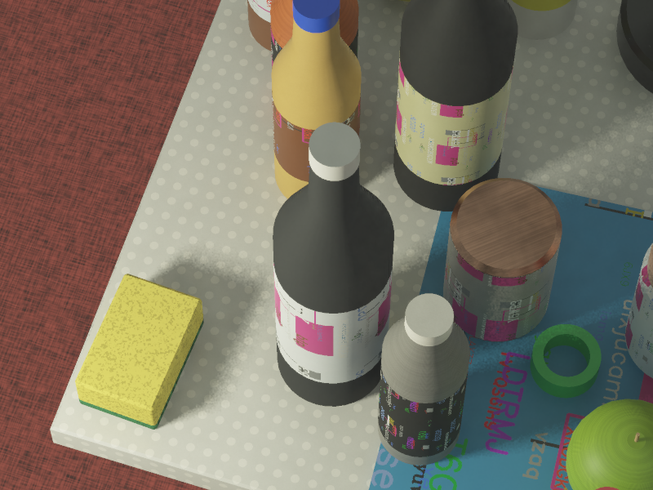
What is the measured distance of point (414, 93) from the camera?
1.634 metres

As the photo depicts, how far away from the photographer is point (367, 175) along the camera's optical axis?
177.2 centimetres

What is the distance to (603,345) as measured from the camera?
5.613ft

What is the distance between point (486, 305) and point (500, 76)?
157 millimetres

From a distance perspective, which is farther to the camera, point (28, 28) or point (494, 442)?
point (28, 28)

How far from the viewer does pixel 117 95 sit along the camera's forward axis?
273.8 cm

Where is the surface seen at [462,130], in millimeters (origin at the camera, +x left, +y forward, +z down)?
(-91, 1653, -77)

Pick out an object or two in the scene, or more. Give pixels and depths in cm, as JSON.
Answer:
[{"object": "bottle", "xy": [332, 276], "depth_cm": 151.9}]

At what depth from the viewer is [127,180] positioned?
8.827ft

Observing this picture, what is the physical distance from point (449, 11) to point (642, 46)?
267mm

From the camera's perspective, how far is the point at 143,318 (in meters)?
1.682

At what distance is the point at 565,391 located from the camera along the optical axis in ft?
5.523

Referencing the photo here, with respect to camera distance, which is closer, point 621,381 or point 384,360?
point 384,360

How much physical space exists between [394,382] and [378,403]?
0.421ft

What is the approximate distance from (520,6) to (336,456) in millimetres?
362

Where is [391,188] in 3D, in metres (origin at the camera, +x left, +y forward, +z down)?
(-0.046, 1.768, -0.041)

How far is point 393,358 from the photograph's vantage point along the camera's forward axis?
5.109 ft

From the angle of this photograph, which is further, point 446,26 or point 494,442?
point 494,442
